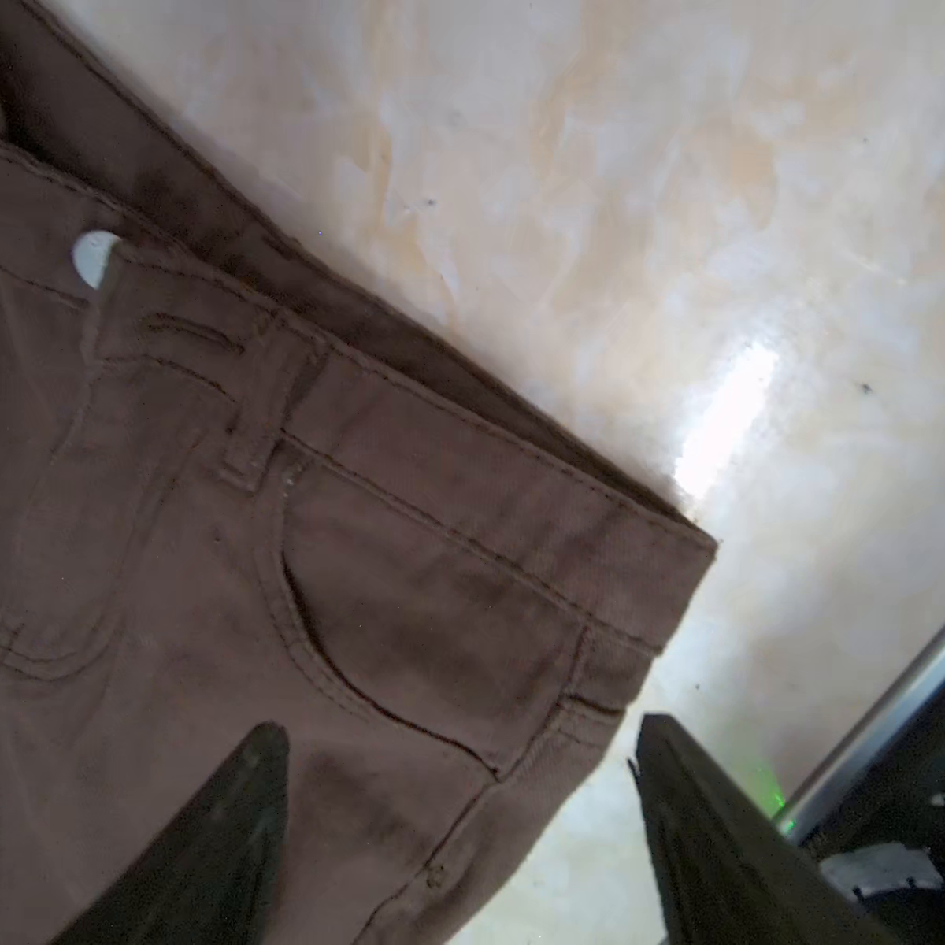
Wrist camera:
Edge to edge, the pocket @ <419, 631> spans 6.8 centimetres.
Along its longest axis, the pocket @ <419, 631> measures 10.9 centimetres.
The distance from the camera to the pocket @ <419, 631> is 17.5 centimetres.
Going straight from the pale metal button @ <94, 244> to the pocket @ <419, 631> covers 15.0 centimetres.
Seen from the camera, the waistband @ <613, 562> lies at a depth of 16.2 centimetres.
